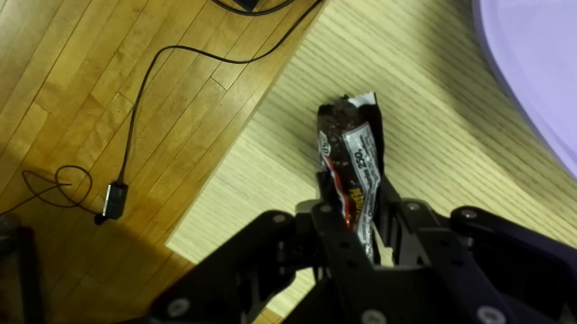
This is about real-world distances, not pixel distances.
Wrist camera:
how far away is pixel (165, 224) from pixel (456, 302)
A string stretched from pixel (456, 302) to pixel (165, 224) would measure 105 centimeters.

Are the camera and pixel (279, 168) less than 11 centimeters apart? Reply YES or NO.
NO.

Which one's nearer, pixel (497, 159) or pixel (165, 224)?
Of the two, pixel (497, 159) and pixel (165, 224), the one nearest the camera is pixel (497, 159).

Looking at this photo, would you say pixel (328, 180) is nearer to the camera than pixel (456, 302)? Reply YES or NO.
NO.

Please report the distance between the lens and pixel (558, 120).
Pixel (558, 120) lies at roughly 16 centimeters from the camera.

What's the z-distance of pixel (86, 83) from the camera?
Pixel (86, 83) has a depth from the camera of 90 centimeters.

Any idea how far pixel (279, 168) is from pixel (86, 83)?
Pixel (279, 168) and pixel (86, 83) are 93 centimeters apart.

